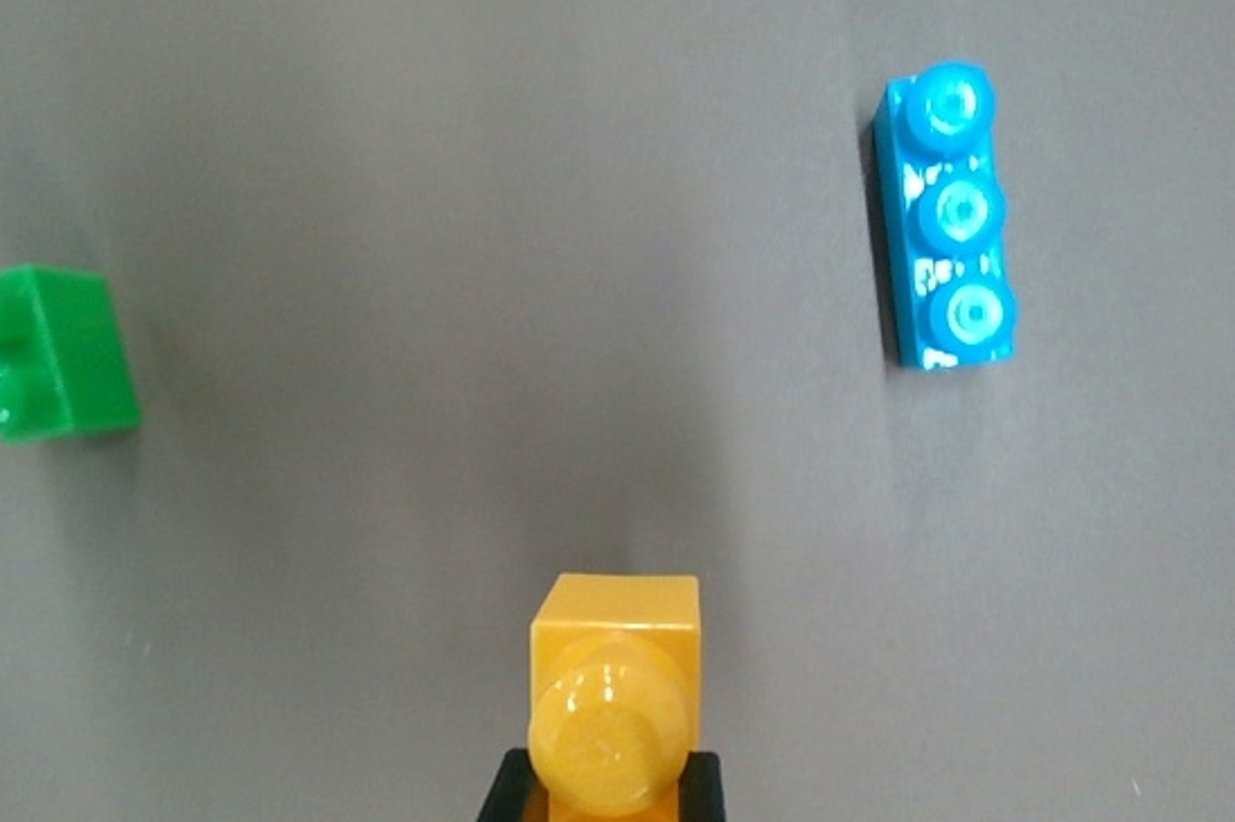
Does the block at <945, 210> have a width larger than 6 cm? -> no
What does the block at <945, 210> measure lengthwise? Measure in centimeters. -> 9.3 cm
